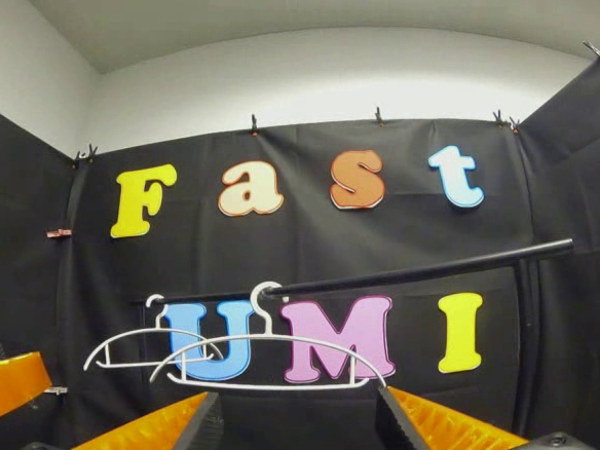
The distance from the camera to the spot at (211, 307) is 98.3 cm.
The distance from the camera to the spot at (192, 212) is 110.5 cm.
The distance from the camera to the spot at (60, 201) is 106.9 cm.
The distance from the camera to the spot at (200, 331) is 95.6 cm.
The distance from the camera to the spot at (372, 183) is 112.9 cm.
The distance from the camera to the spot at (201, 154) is 120.4 cm.
